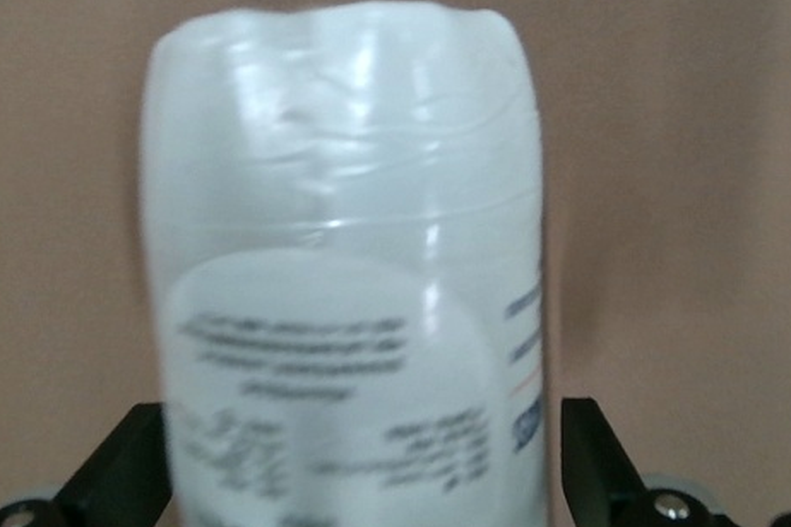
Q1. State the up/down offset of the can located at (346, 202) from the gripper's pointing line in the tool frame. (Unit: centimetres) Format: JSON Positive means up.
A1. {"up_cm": 6.1}

